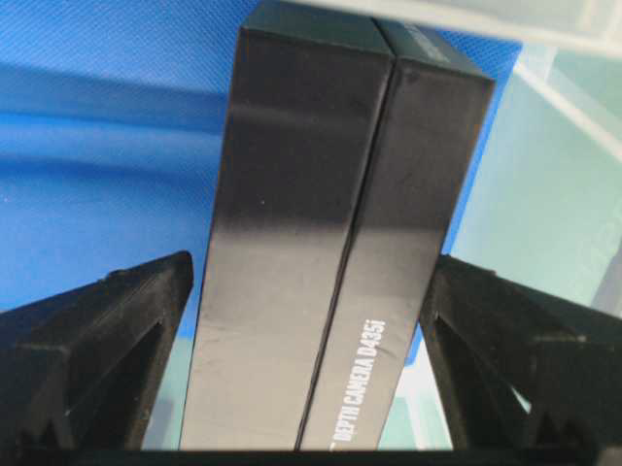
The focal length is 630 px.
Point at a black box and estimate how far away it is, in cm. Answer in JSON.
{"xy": [312, 73], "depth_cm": 12.2}
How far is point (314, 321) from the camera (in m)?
0.148
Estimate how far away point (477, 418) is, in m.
0.121
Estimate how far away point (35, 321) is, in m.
0.104
